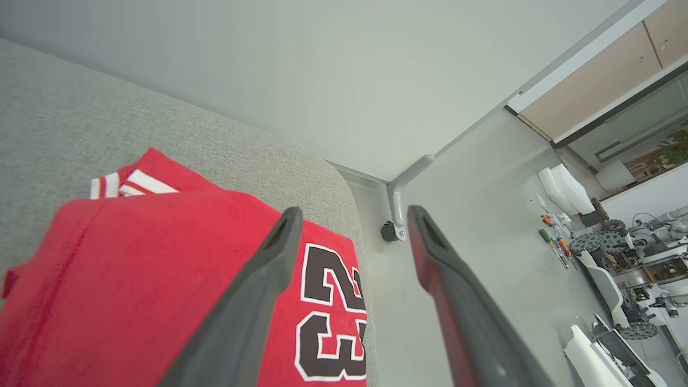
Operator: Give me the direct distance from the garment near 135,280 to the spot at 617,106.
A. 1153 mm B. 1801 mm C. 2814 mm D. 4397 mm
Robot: D. 4397 mm
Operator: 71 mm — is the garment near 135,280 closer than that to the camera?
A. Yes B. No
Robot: B. No
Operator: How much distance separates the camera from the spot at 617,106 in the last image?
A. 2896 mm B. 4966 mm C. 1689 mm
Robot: A. 2896 mm
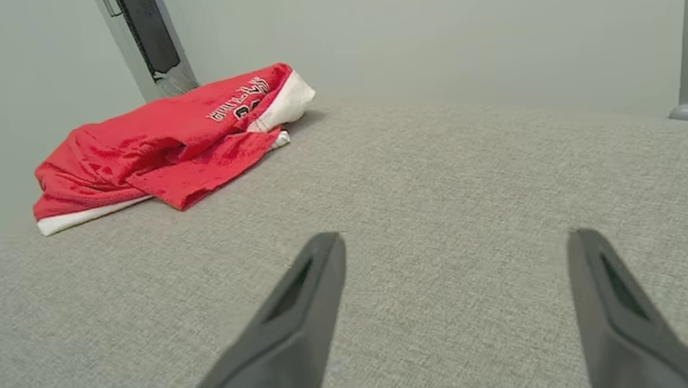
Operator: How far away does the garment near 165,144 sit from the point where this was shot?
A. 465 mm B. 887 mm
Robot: A. 465 mm
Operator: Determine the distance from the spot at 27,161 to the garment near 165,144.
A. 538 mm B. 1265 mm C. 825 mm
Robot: A. 538 mm
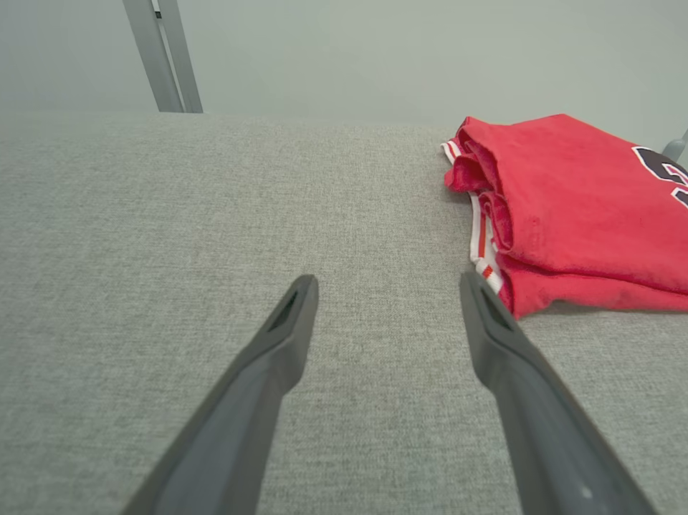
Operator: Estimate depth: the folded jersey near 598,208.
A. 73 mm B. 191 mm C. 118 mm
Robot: B. 191 mm
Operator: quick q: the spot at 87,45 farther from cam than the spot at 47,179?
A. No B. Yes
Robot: B. Yes
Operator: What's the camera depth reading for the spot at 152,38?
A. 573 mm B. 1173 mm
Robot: A. 573 mm
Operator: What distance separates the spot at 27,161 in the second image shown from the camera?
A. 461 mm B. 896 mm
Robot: B. 896 mm
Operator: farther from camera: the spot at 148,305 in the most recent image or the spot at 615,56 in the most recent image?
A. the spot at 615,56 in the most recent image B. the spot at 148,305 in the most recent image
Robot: A. the spot at 615,56 in the most recent image
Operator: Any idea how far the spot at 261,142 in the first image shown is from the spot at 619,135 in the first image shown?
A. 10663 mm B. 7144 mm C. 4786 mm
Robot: C. 4786 mm
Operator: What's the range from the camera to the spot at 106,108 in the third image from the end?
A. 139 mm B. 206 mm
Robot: B. 206 mm
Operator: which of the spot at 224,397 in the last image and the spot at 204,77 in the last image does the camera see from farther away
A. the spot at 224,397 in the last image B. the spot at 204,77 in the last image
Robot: B. the spot at 204,77 in the last image
